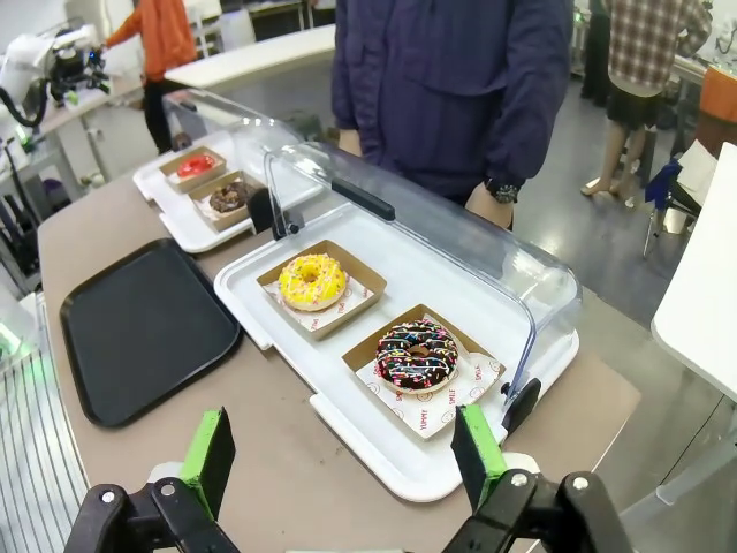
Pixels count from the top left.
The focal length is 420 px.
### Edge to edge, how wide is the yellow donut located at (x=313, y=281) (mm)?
90mm wide.

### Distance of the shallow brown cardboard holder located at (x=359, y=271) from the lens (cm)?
59.2cm, roughly.

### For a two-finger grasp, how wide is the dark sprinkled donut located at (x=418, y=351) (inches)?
My estimate is 3.6in.

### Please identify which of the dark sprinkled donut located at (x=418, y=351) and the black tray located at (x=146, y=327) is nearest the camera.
I'd say the dark sprinkled donut.

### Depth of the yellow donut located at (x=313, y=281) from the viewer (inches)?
22.0in.

